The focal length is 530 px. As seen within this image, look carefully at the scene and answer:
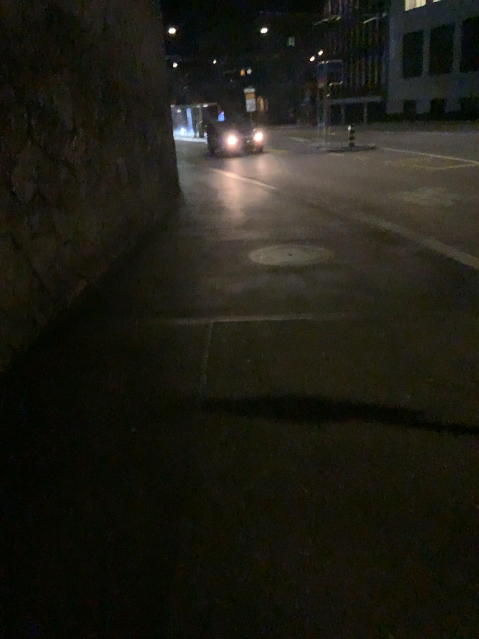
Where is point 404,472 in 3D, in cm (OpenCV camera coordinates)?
(73, 70, 236)

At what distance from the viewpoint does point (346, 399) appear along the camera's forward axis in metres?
2.98

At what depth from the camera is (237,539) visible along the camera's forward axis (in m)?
2.00

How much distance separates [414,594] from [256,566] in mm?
524

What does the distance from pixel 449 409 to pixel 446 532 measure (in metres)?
0.95

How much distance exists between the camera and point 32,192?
13.5ft

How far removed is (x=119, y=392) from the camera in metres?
3.15

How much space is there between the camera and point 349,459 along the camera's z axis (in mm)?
2459

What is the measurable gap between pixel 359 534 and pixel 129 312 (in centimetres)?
295

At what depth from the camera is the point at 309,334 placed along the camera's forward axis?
388 centimetres

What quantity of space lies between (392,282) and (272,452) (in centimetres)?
291

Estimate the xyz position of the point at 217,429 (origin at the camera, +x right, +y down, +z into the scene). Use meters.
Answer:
(-0.11, 0.60, 2.74)

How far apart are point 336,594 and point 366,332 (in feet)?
7.73

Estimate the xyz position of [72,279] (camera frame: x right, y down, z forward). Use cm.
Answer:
(-148, -29, 476)

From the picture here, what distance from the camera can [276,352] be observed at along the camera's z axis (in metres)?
3.62

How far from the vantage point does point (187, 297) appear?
481 cm

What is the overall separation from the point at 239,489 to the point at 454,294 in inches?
122

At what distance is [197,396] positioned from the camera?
3.08 metres
